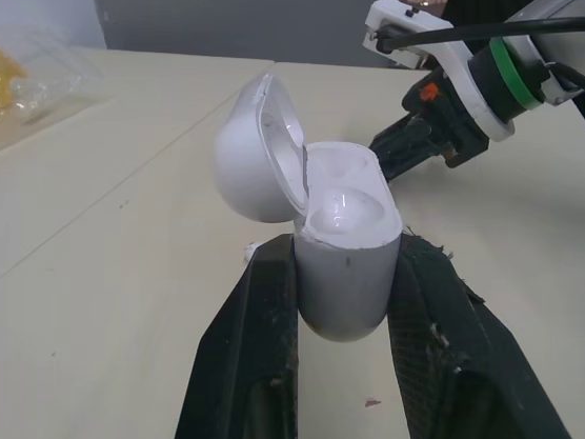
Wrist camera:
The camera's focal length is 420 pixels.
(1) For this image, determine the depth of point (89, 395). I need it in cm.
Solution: 18.9 centimetres
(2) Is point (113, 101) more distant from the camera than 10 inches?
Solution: yes
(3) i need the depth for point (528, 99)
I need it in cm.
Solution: 22.1 centimetres
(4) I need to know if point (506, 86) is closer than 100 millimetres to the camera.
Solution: no
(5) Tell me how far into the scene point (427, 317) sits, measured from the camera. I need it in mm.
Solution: 65 millimetres
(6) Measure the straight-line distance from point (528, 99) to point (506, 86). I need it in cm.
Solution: 1.4 centimetres
